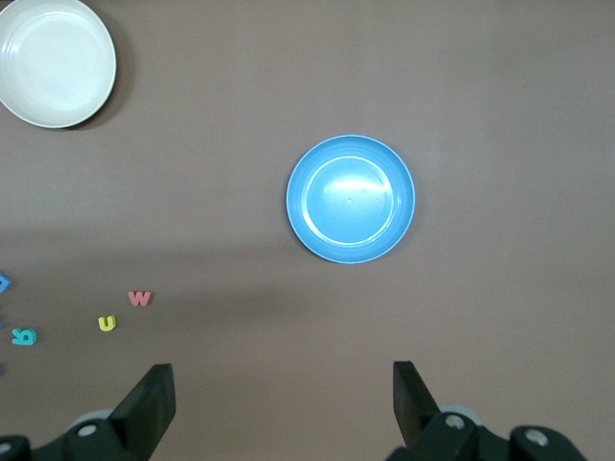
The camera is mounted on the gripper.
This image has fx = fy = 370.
Query: At which pixel can you see a blue plate, and how far away, in cm? Answer in JSON.
Result: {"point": [351, 199], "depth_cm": 58.7}
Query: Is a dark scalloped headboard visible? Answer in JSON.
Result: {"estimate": false}
